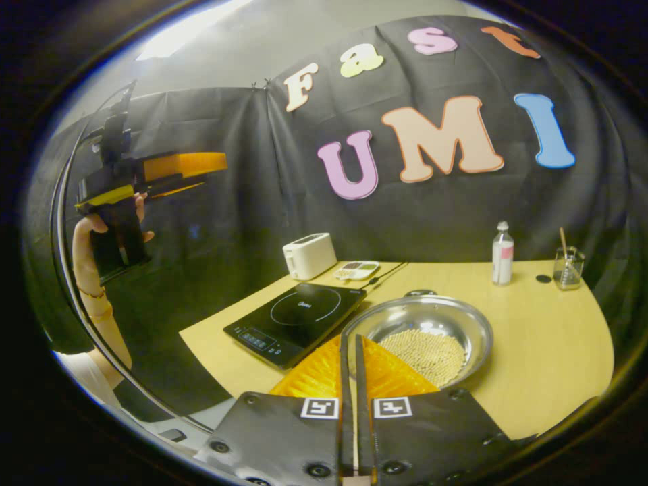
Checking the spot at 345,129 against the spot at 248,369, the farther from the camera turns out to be the spot at 345,129.
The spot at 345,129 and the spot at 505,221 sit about 28 inches from each other.
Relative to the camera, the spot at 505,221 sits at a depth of 20 inches.
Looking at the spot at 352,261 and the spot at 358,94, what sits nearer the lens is the spot at 358,94.
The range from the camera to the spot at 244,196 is 39 inches.
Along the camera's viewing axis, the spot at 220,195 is 36 inches out.
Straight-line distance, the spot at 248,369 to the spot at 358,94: 43 inches.
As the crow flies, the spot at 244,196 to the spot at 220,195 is 5 inches.
